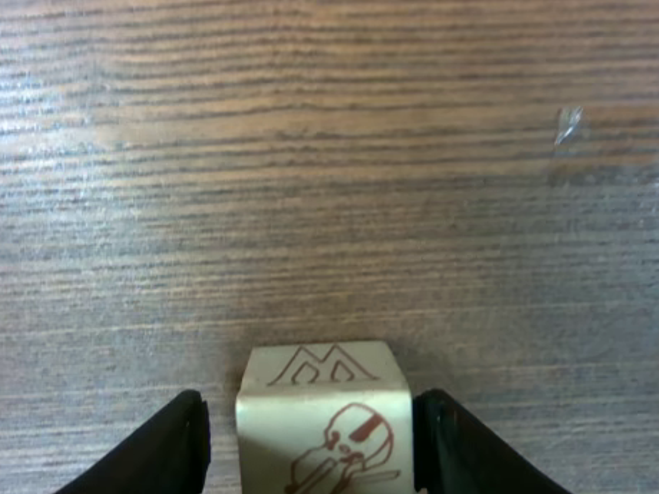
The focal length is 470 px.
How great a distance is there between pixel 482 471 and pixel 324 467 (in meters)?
0.03

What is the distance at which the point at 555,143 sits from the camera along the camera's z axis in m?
0.11

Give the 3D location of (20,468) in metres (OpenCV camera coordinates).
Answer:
(-0.076, 0.054, 0.110)

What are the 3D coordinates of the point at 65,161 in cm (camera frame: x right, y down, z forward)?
(-6.0, -2.0, 10.4)

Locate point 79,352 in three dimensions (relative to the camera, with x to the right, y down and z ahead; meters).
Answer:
(-0.059, 0.025, 0.108)

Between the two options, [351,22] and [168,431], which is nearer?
[168,431]

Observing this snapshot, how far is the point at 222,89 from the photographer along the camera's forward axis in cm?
10.4

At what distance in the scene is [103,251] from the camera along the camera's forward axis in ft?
0.35

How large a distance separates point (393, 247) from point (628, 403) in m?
0.07

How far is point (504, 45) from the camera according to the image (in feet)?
0.34

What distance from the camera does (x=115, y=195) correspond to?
0.10 meters

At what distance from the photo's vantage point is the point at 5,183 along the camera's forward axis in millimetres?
104

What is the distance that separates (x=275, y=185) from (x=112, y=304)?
4.7cm

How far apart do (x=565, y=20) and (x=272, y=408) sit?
103 millimetres

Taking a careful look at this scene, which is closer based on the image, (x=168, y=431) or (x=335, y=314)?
(x=168, y=431)

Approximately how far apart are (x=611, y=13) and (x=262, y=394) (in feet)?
0.36

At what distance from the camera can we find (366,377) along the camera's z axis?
8.7cm

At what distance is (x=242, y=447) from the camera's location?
0.08m

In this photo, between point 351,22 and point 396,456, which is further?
point 351,22

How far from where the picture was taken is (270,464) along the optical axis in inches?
3.17

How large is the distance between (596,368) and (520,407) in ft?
0.07
